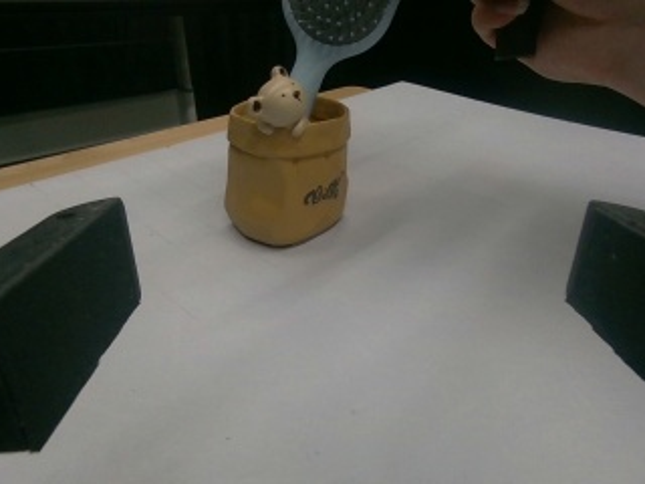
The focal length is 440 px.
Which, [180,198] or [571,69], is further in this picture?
[180,198]

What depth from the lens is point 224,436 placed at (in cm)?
16.9

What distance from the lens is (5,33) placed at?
140.8 centimetres

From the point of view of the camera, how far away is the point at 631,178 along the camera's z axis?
15.75 inches

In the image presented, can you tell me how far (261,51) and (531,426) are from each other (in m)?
2.285

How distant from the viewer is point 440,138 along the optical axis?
475 millimetres

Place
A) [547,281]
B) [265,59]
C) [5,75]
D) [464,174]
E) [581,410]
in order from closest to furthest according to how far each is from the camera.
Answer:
[581,410] < [547,281] < [464,174] < [5,75] < [265,59]

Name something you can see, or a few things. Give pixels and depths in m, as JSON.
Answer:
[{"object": "brush", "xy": [337, 23], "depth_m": 0.257}, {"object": "pot", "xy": [289, 182], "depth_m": 0.257}]

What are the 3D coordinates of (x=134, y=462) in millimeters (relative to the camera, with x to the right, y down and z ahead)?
(-68, 80, 159)

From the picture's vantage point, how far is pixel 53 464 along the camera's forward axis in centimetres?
15.8

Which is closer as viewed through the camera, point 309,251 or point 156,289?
point 156,289

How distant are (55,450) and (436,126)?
470 millimetres

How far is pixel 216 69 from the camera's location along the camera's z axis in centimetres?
201.5

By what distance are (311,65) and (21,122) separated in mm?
1575

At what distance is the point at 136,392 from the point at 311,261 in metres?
0.123

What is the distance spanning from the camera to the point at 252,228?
0.906 feet

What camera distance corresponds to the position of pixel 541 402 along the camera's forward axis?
0.610 ft

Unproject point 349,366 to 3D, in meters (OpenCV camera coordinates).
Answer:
(0.013, 0.057, 0.201)
